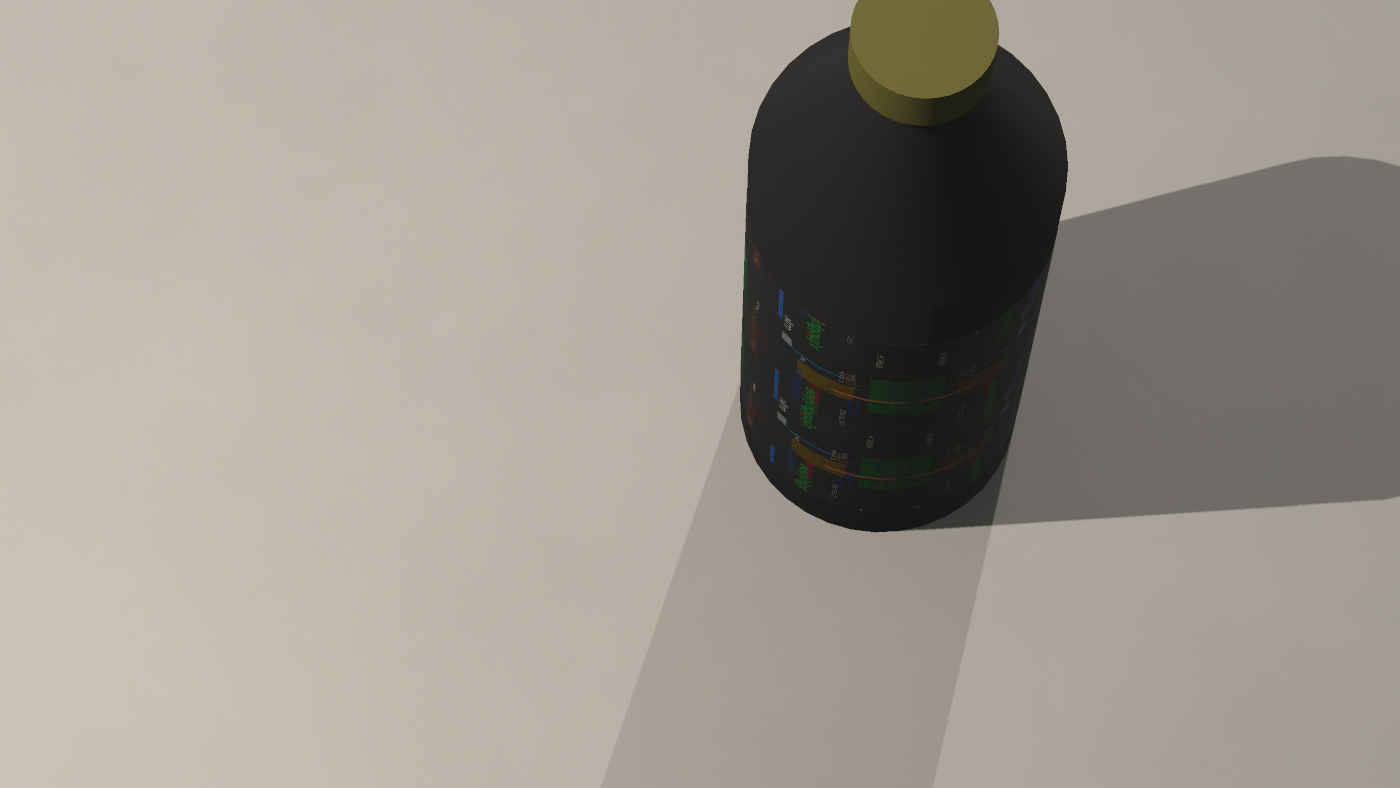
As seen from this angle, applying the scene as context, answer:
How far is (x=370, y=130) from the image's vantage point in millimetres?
1028

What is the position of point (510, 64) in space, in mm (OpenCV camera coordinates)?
(-49, -85, 1035)

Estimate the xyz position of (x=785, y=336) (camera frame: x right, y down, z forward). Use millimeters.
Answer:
(19, -13, 898)

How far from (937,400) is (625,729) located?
0.412 ft

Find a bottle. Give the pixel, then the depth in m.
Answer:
(895, 262), 0.844 m

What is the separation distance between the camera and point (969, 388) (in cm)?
90.7

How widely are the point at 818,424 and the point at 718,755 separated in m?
0.09

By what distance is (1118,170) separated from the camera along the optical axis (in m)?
1.02

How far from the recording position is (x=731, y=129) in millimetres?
1028

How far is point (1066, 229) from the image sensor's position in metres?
1.02

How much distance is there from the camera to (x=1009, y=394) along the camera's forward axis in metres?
0.94

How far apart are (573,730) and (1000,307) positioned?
172 millimetres

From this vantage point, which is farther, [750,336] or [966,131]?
[750,336]

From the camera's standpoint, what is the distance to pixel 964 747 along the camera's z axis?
3.182 ft

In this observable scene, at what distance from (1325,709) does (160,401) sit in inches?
11.74

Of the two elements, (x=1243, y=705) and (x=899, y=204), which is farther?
(x=1243, y=705)

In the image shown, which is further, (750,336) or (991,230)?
(750,336)

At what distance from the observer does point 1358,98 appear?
1032 mm
